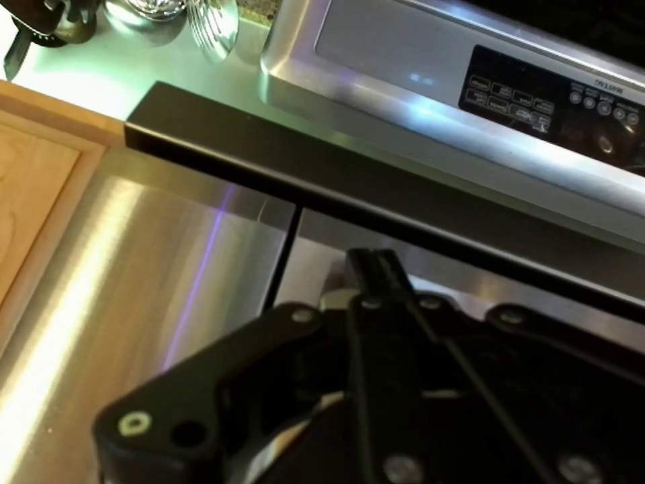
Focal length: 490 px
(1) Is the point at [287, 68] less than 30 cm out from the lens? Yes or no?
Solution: no
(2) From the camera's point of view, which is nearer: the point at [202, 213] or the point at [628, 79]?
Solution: the point at [202, 213]
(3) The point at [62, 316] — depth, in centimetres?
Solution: 16.2 cm
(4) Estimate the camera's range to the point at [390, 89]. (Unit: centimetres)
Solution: 54.3 cm
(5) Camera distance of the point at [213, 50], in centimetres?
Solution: 55.6 cm
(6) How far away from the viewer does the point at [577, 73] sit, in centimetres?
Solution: 59.1 cm
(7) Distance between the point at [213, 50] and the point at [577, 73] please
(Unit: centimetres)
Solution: 41.7 cm
